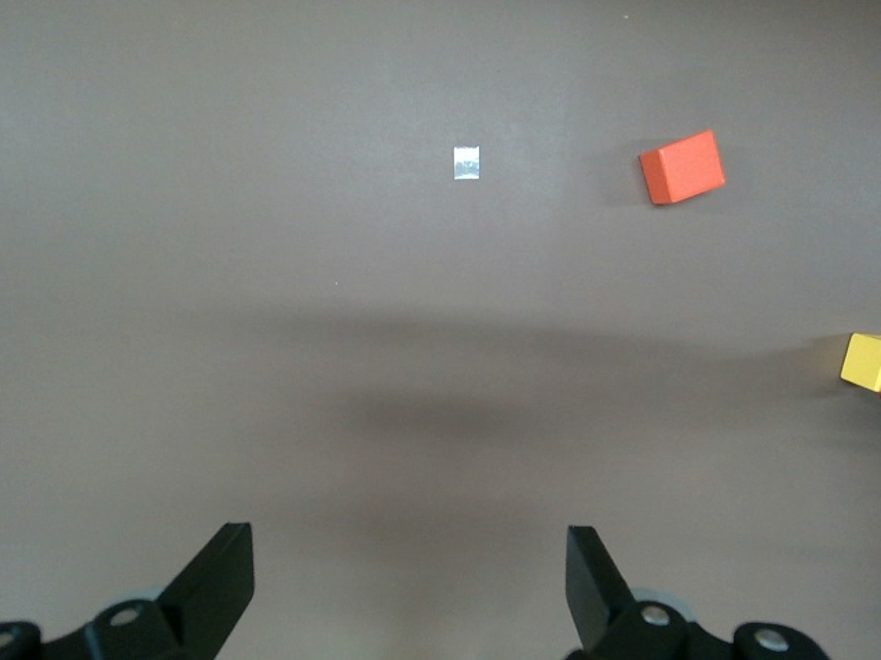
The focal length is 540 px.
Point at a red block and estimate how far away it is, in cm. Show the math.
Pixel: (680, 171)
Endpoints: (674, 142), (692, 196)
Size in the image = √((692 - 674)² + (196 - 142)²) = 57 px
Physical size ≈ 4.9 cm
Depth = focal length · physical size / size in the image = 540 · 4.9 / 57 = 46.4 cm
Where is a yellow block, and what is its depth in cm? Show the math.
Pixel: (861, 370)
Endpoints: (861, 334), (861, 385)
Size in the image = 385 - 334 = 51 px
Physical size ≈ 5.1 cm
Depth = focal length · physical size / size in the image = 540 · 5.1 / 51 = 54.0 cm
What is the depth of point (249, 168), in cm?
51.0
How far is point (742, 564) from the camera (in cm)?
60.2
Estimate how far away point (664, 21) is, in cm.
48.1
